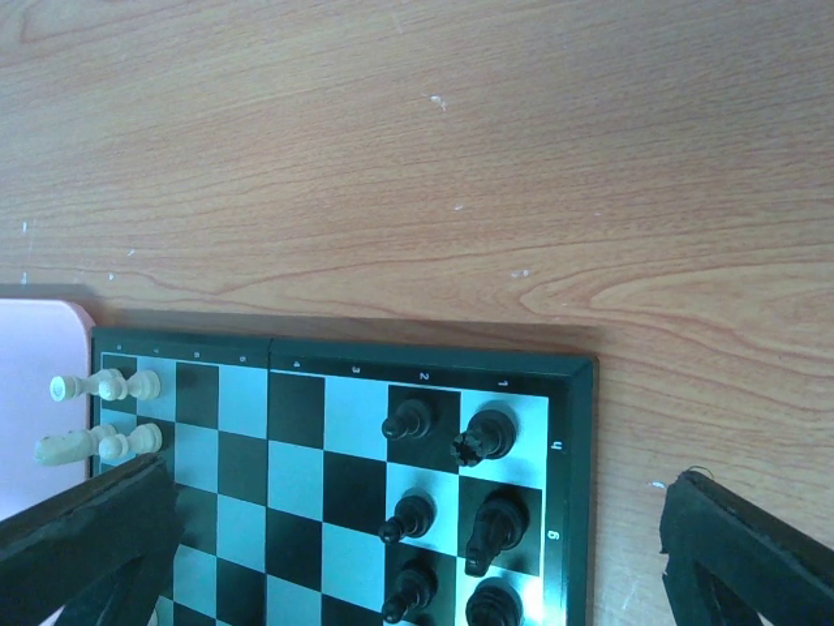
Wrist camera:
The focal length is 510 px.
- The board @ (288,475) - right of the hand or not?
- No
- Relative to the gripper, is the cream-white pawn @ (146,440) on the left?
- Yes
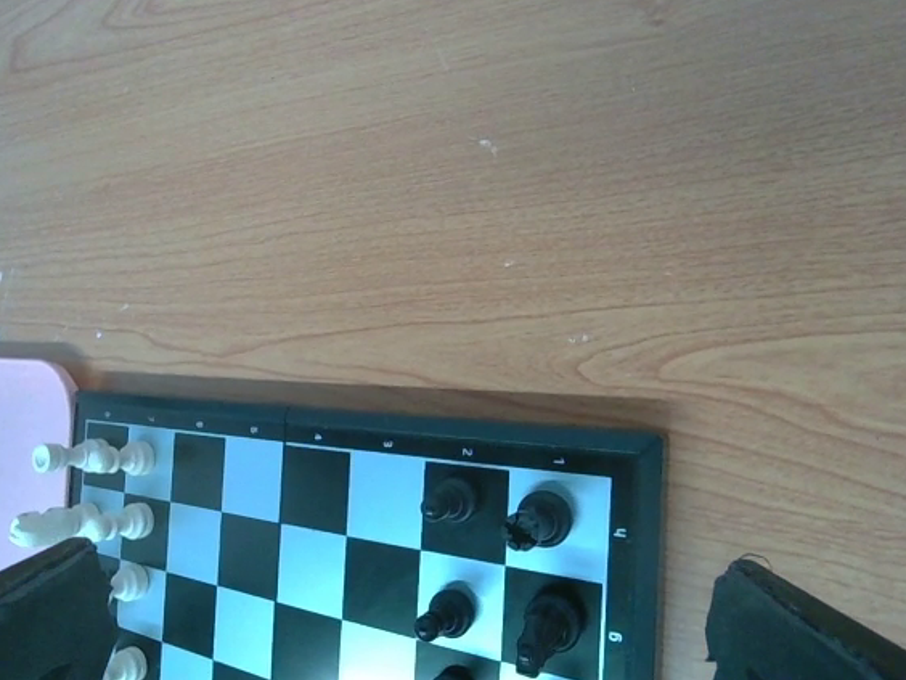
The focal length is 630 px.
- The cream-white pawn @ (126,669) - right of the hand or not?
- No
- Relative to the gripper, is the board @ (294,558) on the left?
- Yes
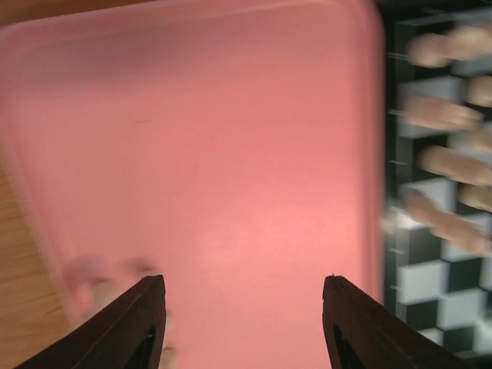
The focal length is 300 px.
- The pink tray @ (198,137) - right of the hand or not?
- No
